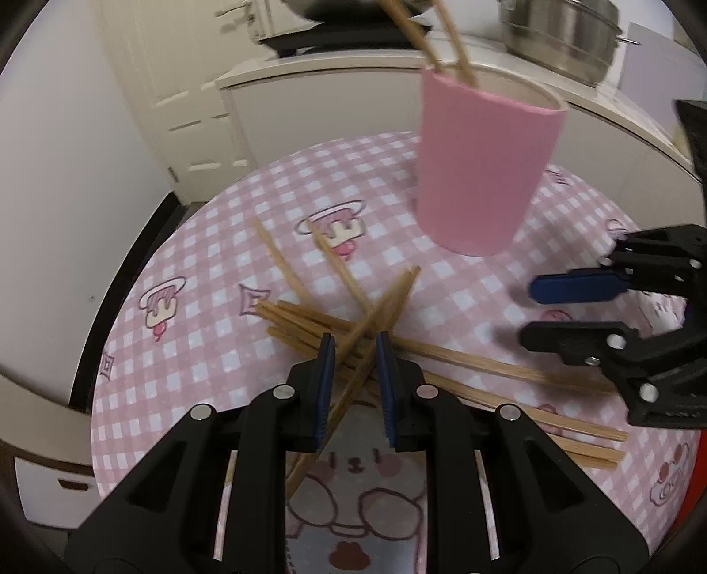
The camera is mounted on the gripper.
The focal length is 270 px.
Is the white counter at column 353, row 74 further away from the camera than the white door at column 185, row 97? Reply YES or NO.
NO
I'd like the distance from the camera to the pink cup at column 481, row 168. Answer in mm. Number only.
117
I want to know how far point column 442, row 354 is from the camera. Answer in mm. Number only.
136
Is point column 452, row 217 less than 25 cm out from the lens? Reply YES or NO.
YES
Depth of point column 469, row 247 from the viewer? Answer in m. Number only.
0.17
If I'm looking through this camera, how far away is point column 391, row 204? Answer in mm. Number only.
204
